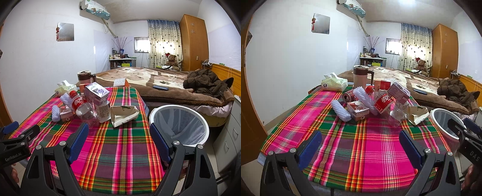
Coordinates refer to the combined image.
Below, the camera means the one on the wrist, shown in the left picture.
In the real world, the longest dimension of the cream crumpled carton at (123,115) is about 91mm.
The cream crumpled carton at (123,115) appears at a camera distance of 302mm.
